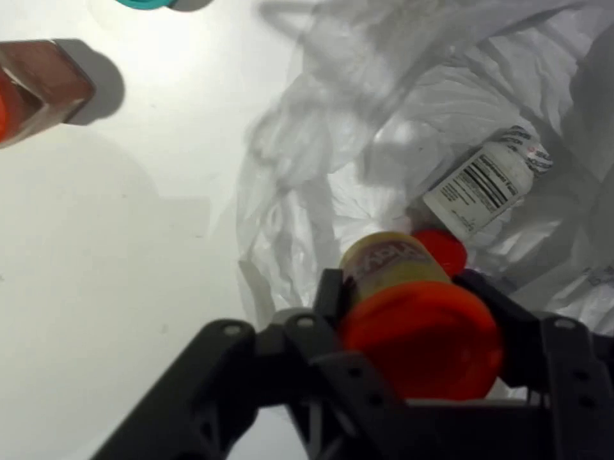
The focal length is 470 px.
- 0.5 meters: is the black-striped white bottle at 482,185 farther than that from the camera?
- No.
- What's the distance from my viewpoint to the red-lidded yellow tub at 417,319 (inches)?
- Roughly 5.0 inches.
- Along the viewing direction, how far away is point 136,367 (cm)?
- It's 42.1 centimeters away.
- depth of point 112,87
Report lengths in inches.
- 12.8 inches.
